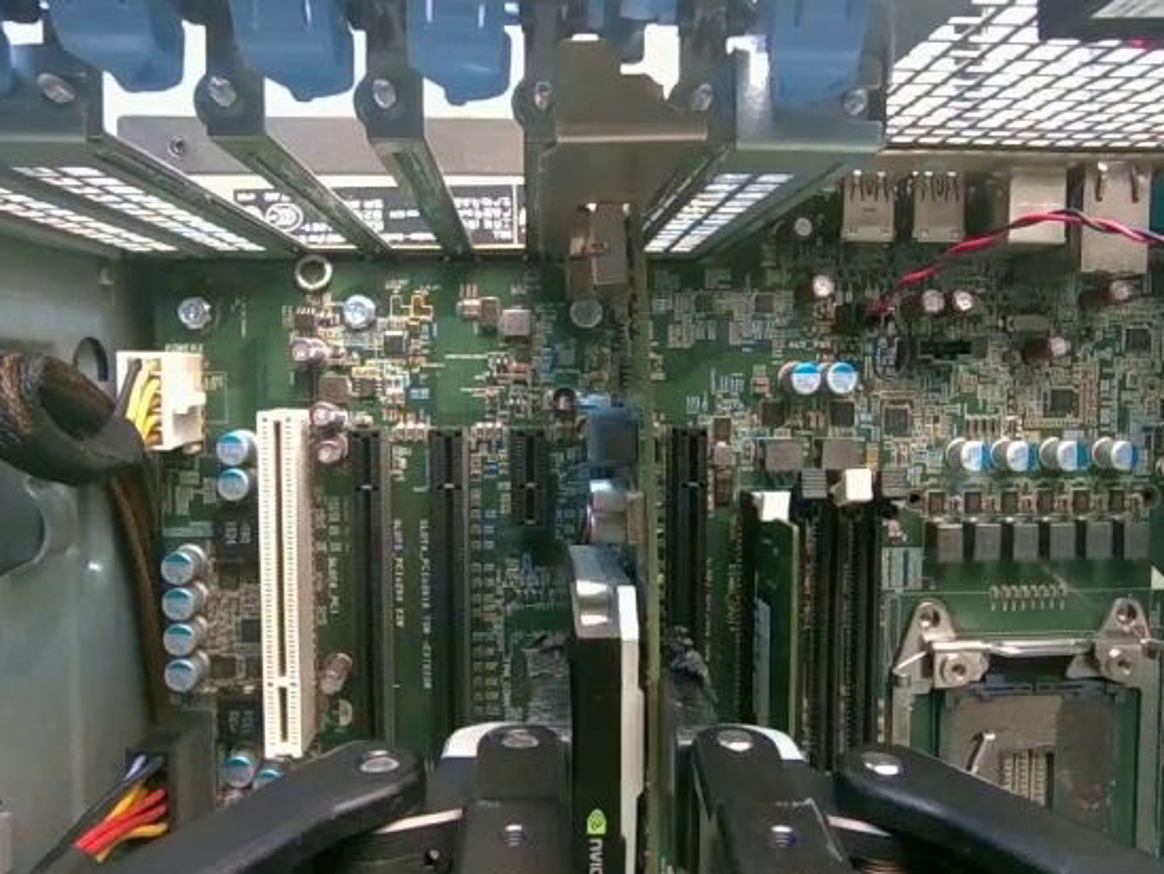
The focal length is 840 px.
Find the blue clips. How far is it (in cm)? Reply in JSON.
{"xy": [276, 5], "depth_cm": 9.1}
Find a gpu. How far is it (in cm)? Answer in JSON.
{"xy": [607, 692], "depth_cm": 13.1}
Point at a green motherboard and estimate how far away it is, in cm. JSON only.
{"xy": [446, 342], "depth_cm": 21.5}
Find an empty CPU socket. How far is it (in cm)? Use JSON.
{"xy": [1016, 686], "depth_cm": 22.5}
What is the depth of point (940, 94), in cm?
15.0
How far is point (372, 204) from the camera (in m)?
0.214
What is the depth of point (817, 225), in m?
0.210
